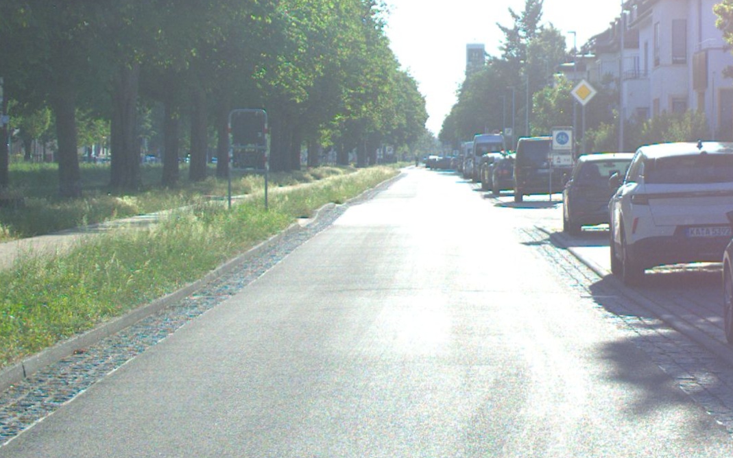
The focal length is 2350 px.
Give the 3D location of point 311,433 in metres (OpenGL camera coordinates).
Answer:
(-0.28, -1.05, -12.15)

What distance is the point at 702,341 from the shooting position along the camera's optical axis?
18649 mm

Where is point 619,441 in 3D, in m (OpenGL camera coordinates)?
(1.30, -1.09, -12.06)

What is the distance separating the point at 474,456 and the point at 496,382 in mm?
3491

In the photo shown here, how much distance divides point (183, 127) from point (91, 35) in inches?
987

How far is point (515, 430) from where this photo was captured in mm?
12457

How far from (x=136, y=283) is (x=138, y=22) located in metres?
36.3

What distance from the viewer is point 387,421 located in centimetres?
1271

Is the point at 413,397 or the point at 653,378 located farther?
the point at 653,378

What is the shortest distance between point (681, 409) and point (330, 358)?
349 centimetres

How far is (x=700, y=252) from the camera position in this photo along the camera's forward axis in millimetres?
26317

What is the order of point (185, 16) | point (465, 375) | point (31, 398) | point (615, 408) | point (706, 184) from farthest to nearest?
point (185, 16), point (706, 184), point (465, 375), point (31, 398), point (615, 408)

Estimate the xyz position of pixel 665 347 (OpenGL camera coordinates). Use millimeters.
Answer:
(2270, -899, -17810)

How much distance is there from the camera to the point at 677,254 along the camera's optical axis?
2629 centimetres

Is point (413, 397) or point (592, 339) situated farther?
point (592, 339)

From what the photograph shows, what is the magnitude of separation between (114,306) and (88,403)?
6.59 metres

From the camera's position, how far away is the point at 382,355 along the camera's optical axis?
16497 mm

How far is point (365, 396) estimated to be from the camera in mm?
13758

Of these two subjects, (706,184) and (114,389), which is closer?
(114,389)

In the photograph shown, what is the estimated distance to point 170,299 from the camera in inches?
905

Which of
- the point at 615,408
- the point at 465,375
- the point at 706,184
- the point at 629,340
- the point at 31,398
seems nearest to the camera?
the point at 615,408

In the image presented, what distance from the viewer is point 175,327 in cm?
1996

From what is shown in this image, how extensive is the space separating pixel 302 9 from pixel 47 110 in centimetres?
2480
